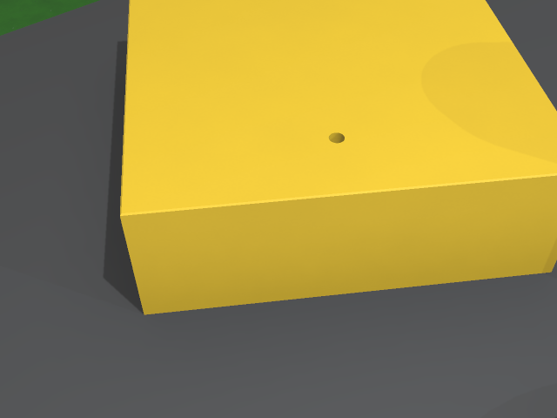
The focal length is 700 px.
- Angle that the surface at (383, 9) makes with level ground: 0°
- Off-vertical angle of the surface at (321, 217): 0°
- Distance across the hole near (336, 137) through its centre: 0.5 cm
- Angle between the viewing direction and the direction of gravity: 44°
